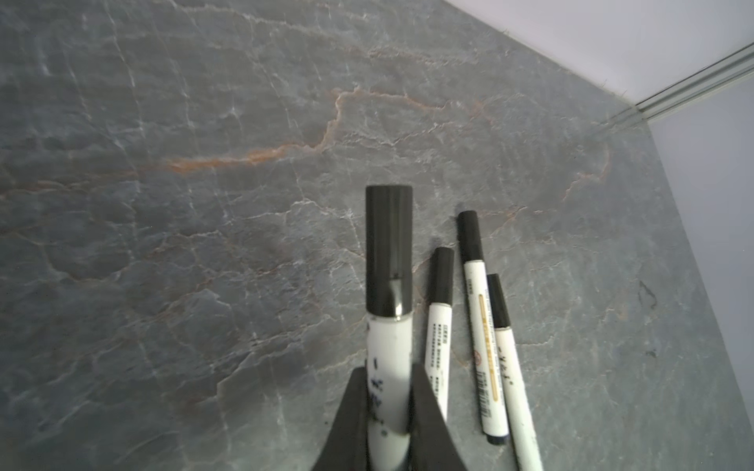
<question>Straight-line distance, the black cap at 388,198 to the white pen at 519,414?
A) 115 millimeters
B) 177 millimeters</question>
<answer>B) 177 millimeters</answer>
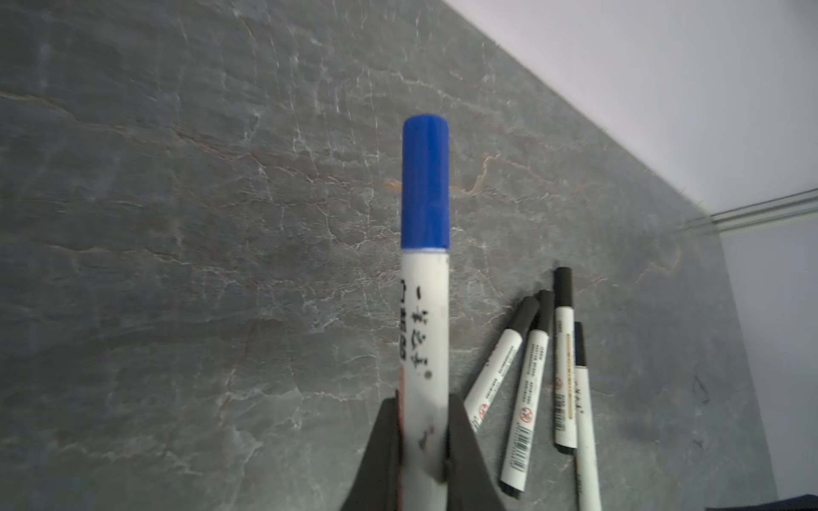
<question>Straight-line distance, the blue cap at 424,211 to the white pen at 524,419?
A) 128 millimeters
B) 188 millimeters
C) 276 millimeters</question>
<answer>B) 188 millimeters</answer>
